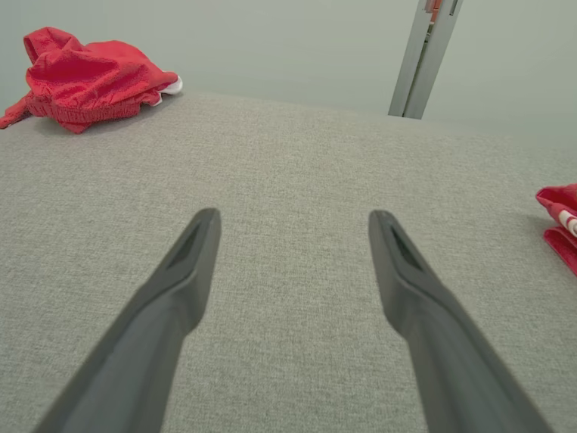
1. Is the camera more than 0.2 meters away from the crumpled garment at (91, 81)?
Yes.
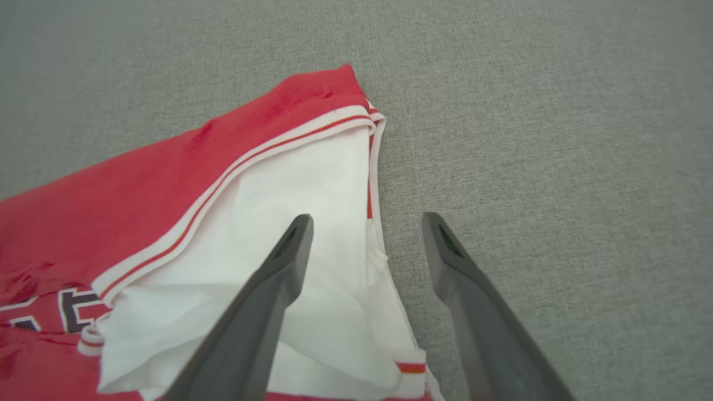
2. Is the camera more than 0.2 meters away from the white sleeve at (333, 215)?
No.
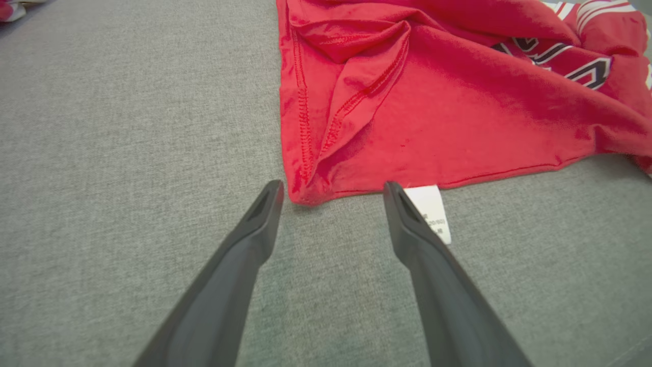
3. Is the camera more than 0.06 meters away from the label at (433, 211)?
Yes.
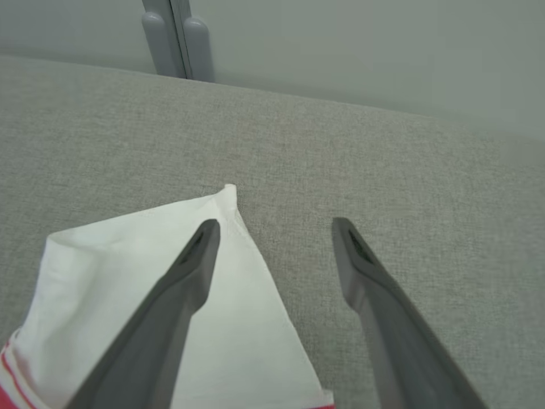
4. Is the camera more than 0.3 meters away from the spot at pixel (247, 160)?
No.
